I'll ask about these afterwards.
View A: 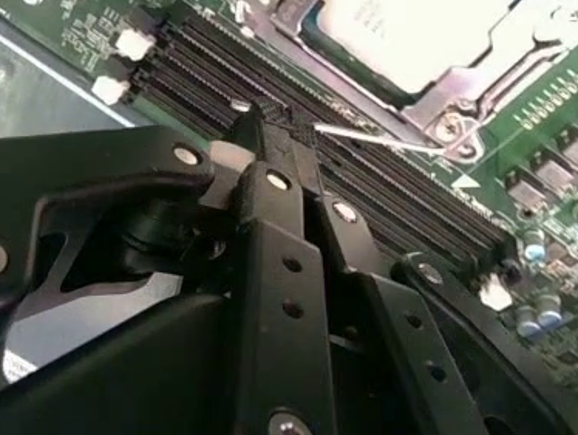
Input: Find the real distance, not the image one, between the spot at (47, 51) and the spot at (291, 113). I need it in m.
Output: 0.104
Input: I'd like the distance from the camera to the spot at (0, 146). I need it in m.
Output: 0.084
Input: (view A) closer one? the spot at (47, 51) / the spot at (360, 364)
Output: spot at (360, 364)
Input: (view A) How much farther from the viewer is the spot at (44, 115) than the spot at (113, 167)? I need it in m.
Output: 0.100
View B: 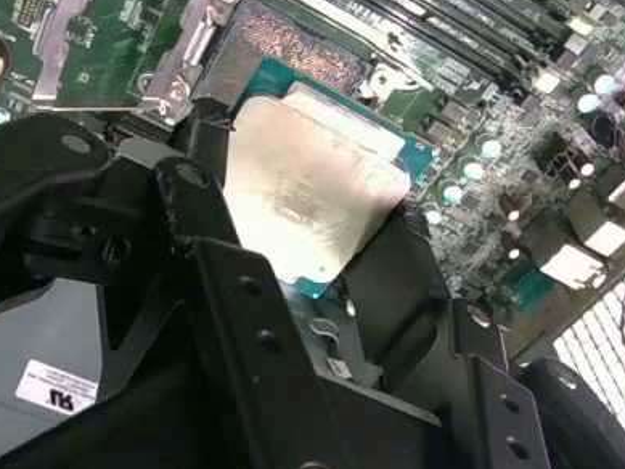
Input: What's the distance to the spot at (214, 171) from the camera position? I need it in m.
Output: 0.124
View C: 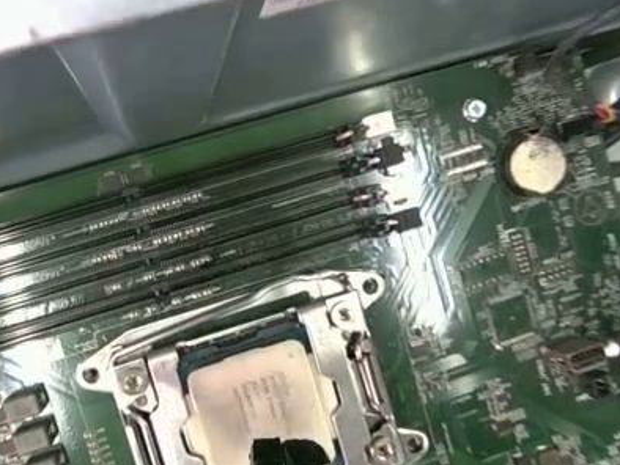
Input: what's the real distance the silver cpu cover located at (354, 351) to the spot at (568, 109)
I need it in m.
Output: 0.113
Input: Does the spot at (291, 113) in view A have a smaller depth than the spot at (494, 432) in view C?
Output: Yes
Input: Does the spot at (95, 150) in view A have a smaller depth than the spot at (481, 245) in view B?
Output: Yes
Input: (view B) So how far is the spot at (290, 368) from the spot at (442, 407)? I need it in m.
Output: 0.036
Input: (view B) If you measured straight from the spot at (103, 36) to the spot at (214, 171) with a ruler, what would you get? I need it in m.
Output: 0.158
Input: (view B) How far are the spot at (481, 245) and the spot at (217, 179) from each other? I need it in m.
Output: 0.216
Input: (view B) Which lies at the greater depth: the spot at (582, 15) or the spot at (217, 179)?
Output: spot at (582, 15)
